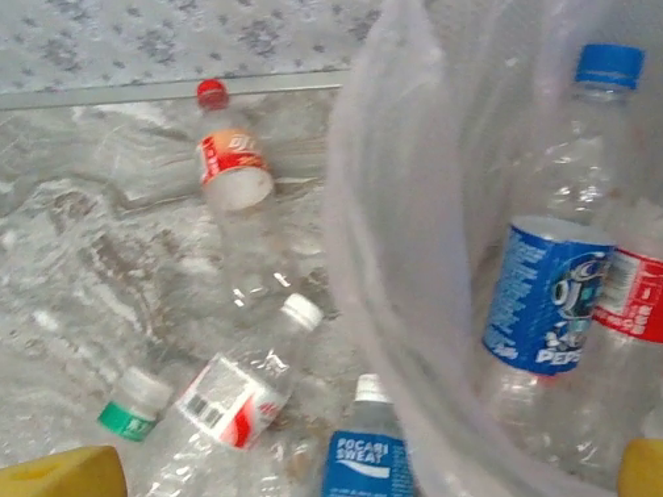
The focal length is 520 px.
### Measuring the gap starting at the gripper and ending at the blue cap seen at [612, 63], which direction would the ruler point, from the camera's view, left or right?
right

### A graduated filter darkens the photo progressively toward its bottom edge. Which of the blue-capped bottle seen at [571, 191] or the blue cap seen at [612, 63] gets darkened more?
the blue-capped bottle

